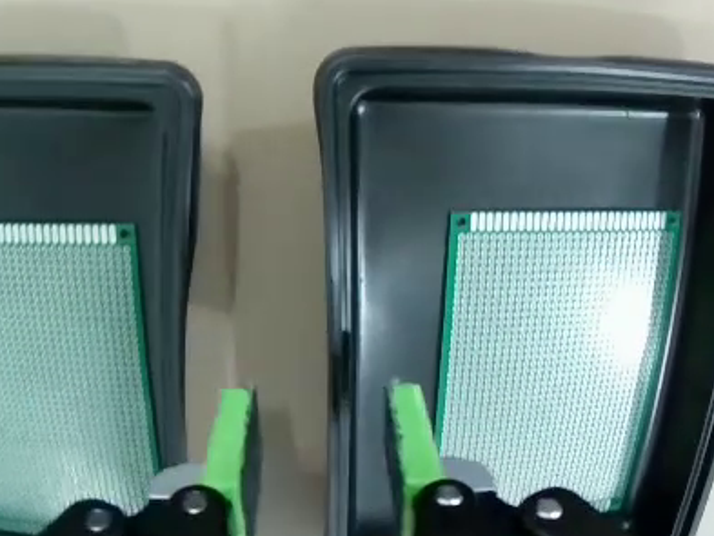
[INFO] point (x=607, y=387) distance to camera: 8.6 inches
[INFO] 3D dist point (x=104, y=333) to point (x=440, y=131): 4.6 inches
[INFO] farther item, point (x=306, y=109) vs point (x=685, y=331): Point (x=685, y=331)
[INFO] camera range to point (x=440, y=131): 7.2 inches
